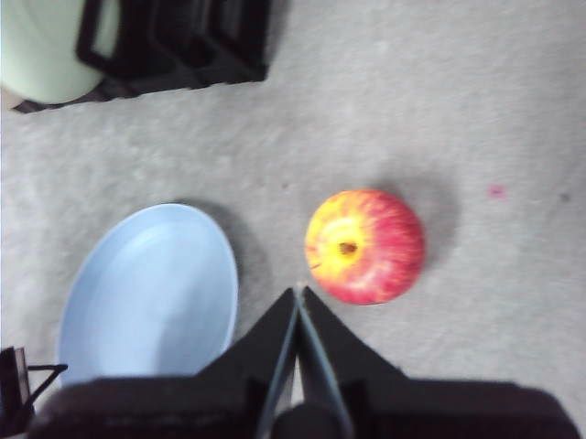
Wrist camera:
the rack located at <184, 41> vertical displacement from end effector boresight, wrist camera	up by 8.6 centimetres
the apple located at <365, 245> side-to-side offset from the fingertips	right by 3.8 centimetres
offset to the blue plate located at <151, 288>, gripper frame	left by 14.5 centimetres / down by 13.9 centimetres / forward by 23.8 centimetres
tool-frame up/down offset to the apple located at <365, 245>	down by 2.8 centimetres
